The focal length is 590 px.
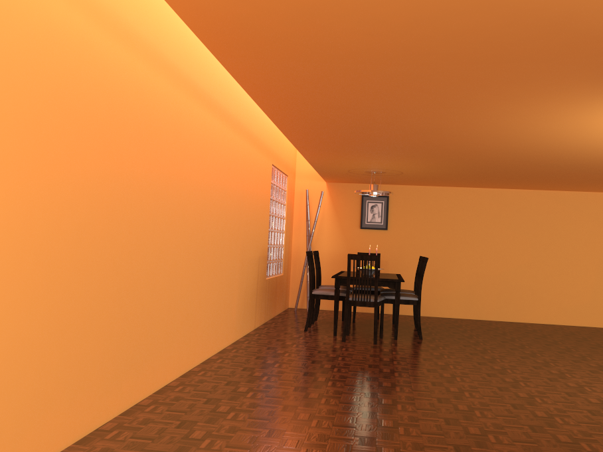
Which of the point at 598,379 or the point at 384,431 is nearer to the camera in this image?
the point at 384,431

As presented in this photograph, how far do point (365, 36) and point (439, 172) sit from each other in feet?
13.6

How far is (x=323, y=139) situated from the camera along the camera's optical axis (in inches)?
185

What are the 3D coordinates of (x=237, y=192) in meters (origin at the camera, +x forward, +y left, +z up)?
(4.93, 0.54, 0.28)

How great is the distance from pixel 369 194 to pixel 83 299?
447 centimetres

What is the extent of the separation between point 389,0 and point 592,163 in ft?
13.0

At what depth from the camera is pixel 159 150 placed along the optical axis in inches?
127

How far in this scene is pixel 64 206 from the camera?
230 centimetres

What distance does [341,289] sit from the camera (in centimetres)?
610

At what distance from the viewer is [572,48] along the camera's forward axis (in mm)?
2356

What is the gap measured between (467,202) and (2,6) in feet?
21.7

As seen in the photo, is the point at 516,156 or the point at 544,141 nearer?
the point at 544,141

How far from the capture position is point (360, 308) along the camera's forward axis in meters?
7.82

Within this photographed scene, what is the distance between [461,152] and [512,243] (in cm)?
306

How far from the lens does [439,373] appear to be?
13.7ft

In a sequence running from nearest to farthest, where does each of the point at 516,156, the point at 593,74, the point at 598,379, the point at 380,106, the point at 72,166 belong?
the point at 72,166
the point at 593,74
the point at 380,106
the point at 598,379
the point at 516,156

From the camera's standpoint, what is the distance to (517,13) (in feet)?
6.72

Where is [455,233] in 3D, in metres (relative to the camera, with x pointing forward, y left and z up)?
(7.69, -2.01, -0.10)

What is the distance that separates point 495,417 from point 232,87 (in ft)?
9.96

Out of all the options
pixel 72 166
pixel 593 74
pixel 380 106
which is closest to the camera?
pixel 72 166

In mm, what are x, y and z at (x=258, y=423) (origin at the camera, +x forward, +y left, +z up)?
(2829, 205, -946)

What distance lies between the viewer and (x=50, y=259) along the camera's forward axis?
7.28 feet

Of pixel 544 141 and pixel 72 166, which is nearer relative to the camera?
pixel 72 166
